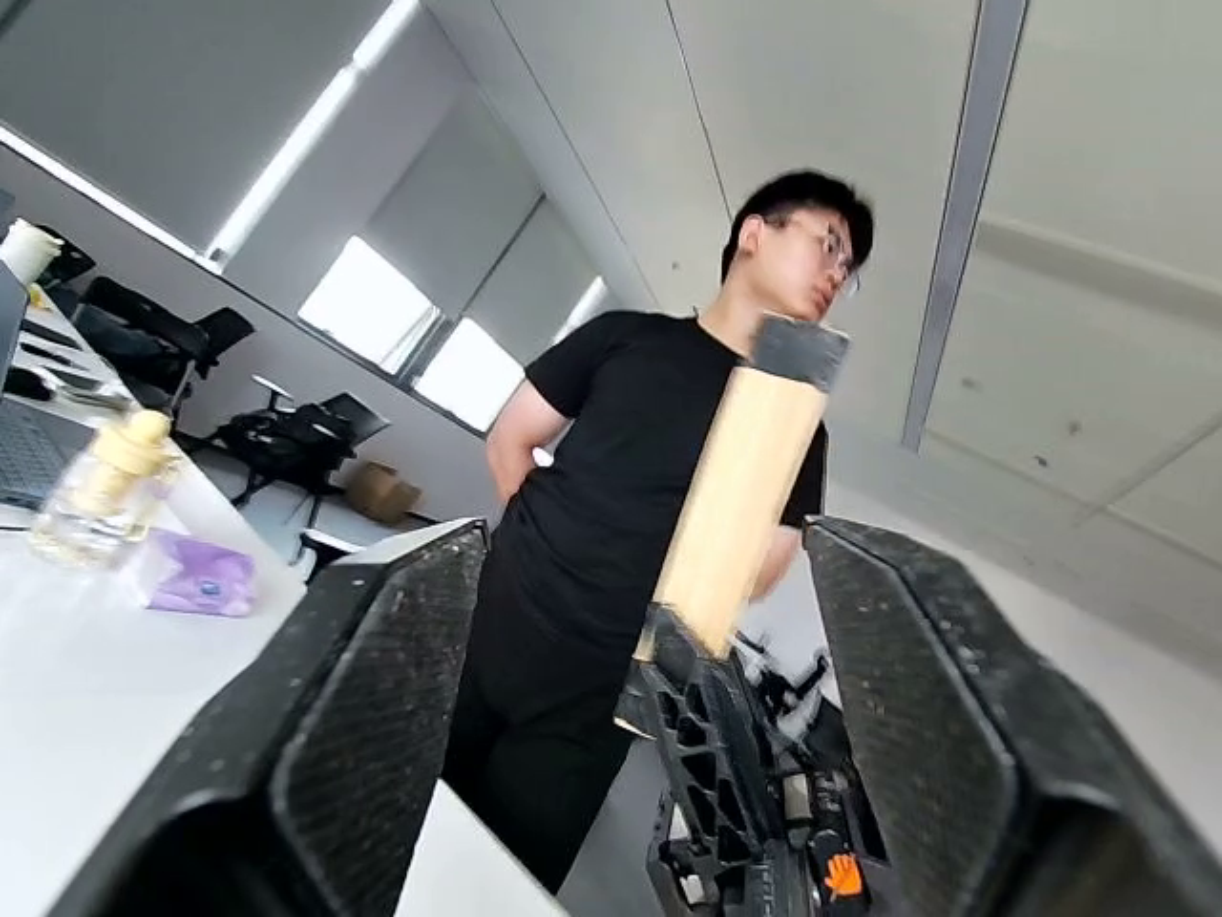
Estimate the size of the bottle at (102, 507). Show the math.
True span ≈ 18.3 cm
Edge pixels: (69, 561), (160, 415)
Span in the image = √((160 − 69)² + (561 − 415)²) = 172 px
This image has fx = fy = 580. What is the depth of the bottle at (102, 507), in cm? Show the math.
Depth = focal length × true span / span in the image = 580 × 18.3 / 172 = 61.7 cm
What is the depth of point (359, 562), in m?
0.07
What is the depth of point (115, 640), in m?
0.58
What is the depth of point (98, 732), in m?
0.47
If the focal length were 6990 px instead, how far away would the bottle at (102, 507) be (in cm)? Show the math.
Depth = focal length × true span / span in the image = 6990 × 18.3 / 172 = 743.7 cm
